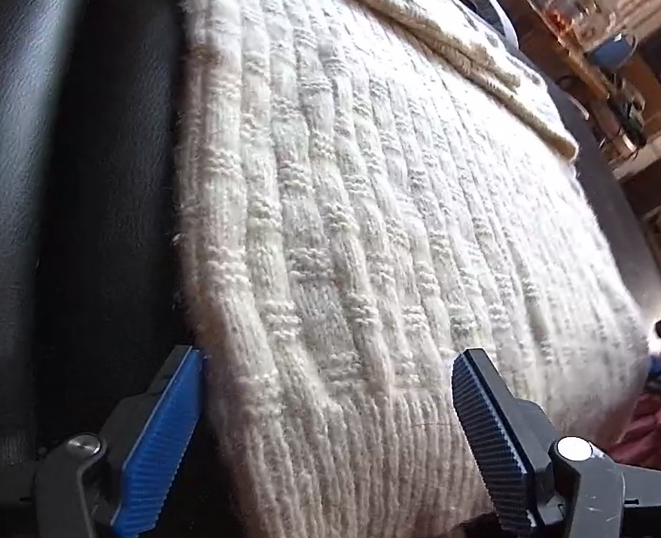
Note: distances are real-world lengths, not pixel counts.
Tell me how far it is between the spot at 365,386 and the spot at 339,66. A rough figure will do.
approx. 0.16 m

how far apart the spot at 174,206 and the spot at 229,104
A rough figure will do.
approx. 0.05 m

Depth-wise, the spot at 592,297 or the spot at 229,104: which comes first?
the spot at 229,104

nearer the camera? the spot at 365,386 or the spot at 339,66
the spot at 365,386

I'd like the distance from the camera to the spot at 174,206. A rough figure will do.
approx. 0.14 m

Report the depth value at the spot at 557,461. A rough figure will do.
approx. 0.08 m

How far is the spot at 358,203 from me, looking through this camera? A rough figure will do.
approx. 0.19 m

